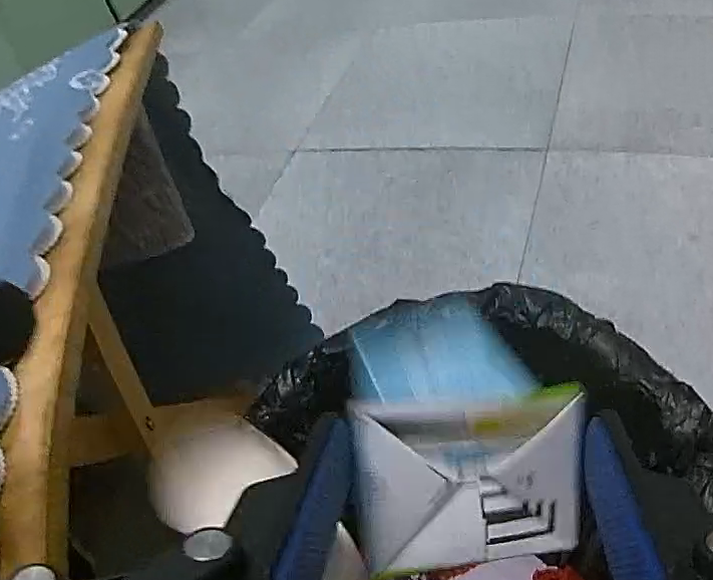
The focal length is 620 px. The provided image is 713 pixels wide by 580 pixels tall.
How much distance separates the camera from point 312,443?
0.112 meters

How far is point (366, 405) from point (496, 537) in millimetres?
37

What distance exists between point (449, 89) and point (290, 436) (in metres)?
0.905

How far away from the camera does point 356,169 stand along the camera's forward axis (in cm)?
108.7

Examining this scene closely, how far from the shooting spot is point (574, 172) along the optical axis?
0.913 metres

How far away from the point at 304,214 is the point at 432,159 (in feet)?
0.787

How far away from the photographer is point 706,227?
76.3 centimetres

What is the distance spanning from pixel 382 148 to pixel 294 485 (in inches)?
41.17

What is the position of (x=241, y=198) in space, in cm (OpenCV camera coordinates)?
(-22.1, -17.1, 114.8)

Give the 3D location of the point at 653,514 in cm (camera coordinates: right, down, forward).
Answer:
(4.3, 3.4, 8.0)

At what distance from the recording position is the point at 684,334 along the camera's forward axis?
2.231 feet

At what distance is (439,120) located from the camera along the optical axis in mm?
1104

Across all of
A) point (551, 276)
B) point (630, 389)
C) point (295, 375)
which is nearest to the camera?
point (630, 389)

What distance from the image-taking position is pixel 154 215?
629 mm

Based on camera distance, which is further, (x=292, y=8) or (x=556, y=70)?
(x=292, y=8)

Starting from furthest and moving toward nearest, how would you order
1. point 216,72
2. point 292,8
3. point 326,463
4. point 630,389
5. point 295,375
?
point 292,8, point 216,72, point 295,375, point 630,389, point 326,463

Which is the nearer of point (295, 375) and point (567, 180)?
point (295, 375)

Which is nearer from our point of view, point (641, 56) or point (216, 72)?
point (641, 56)

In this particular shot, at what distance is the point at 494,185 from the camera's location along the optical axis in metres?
0.949

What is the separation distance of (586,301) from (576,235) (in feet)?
0.390

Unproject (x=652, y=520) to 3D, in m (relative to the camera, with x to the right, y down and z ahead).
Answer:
(0.042, 0.035, 0.079)

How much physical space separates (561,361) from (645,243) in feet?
1.550

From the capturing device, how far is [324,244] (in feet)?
3.253
